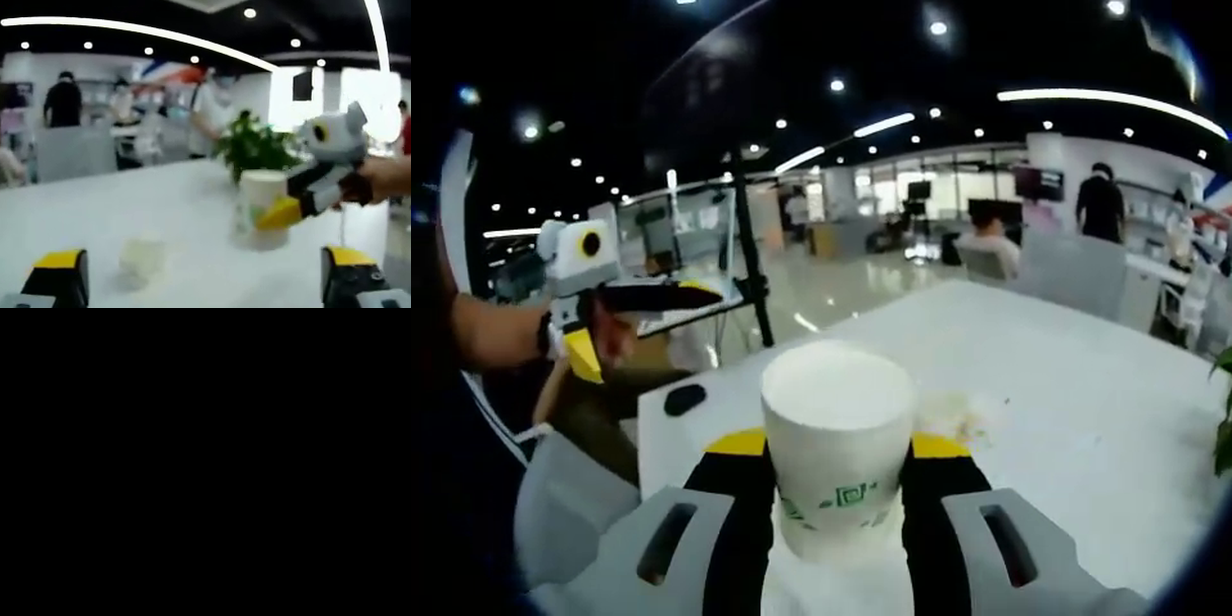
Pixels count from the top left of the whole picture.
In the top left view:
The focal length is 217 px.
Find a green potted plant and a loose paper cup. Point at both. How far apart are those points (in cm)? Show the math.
Green potted plant: at (253, 143), depth ≈ 77.6 cm
Loose paper cup: at (142, 259), depth ≈ 35.1 cm
Gap across the image ≈ 38.5 cm
Depth gap = 77.6 - 35.1 = 42.5 cm
Total distance = √(gap across the image² + depth gap²) = √(38.5² + 42.5²) = 57.3 cm
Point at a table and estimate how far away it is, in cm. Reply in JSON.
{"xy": [46, 214], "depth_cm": 59.0}
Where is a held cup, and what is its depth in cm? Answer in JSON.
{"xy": [260, 199], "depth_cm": 22.3}
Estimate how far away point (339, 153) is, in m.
0.223
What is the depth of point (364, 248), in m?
0.459
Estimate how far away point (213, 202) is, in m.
0.814
